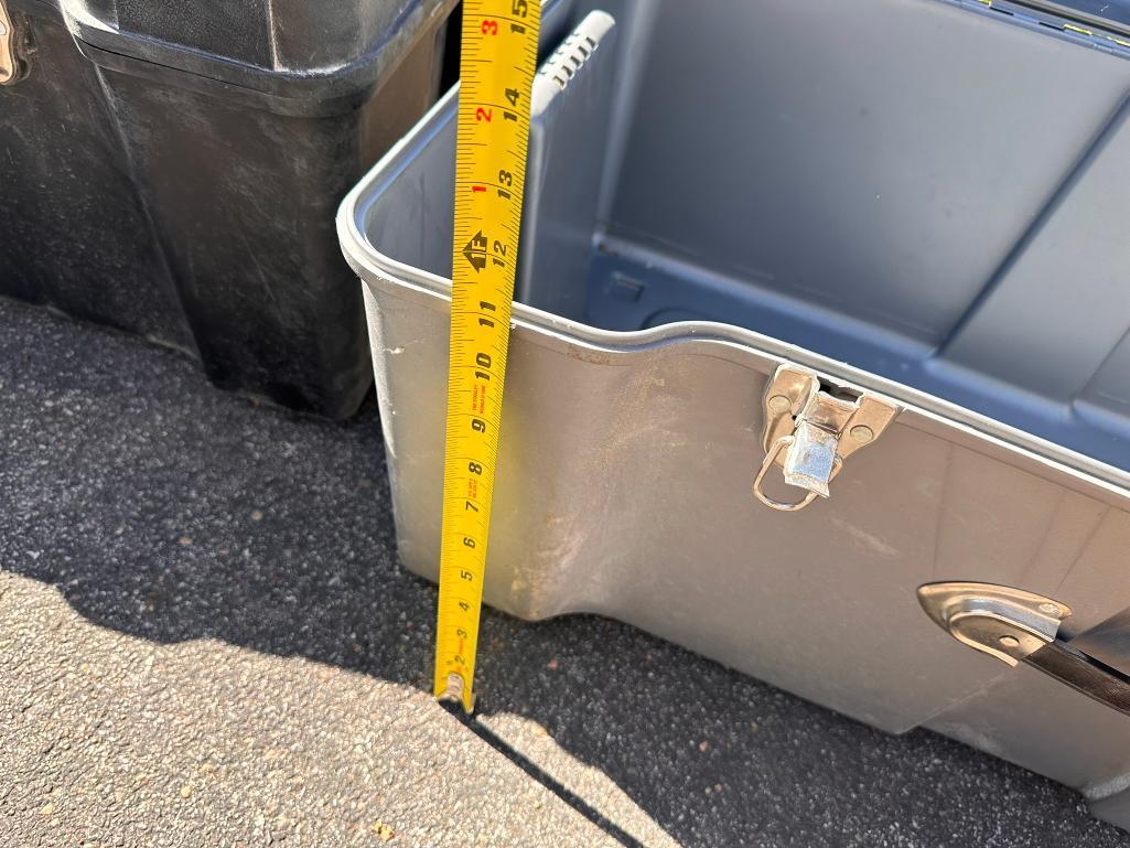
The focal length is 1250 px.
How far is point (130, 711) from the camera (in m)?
0.743
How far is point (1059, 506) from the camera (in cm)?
58.0
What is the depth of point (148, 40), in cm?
68.2
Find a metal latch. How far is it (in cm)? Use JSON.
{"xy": [814, 431], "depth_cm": 57.7}
